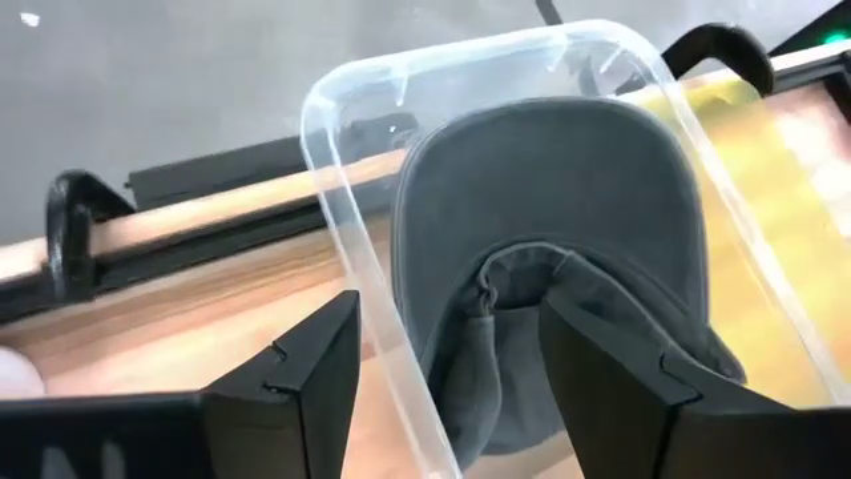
From the wrist camera, does the hat at column 505, row 347 show up left or right of the gripper? right
Estimate the camera's range to the hat at column 505, row 347. I need it in centimeters. Leave out the unit. 28.1
